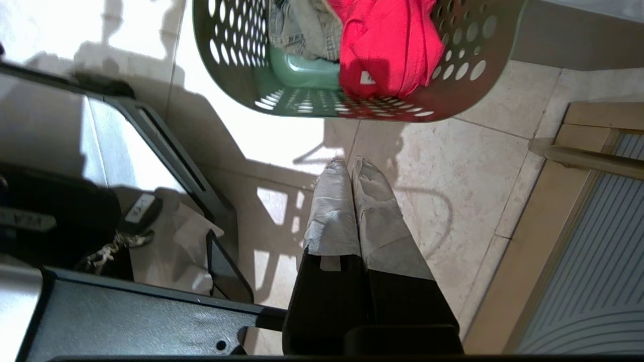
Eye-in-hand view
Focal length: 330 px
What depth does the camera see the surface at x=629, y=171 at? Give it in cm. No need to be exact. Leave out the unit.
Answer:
40
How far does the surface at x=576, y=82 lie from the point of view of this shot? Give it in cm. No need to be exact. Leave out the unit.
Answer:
57
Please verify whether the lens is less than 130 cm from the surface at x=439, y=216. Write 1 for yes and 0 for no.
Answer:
1
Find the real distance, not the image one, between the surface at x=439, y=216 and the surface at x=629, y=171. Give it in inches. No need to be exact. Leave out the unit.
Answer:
11
